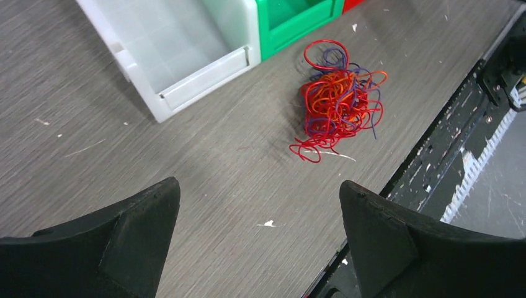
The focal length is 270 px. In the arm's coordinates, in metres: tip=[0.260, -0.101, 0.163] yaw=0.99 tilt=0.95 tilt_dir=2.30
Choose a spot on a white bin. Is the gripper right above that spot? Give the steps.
White bin: at (183, 43)
Spot straight below the gripper: (213, 170)
Gap right in the image: about -0.034 m
Gap up in the image: about 0.133 m
Image right, in the arm's axes = (cos(yaw), sin(yaw)) = (cos(0.99), sin(0.99)) = (0.549, 0.836)
Image up, in the arm's axes = (-sin(yaw), cos(yaw)) = (-0.836, 0.549)
Move = gap right * image right + gap up * image up = -0.034 * (0.549, 0.836) + 0.133 * (-0.836, 0.549) = (-0.130, 0.045) m
New position = tip + move = (0.260, -0.101) + (-0.130, 0.045) = (0.130, -0.056) m
Length of the move = sqrt((-0.130)^2 + 0.045^2) = 0.138 m
Lined up (within 0.02 m)? 0.138 >= 0.02, so no
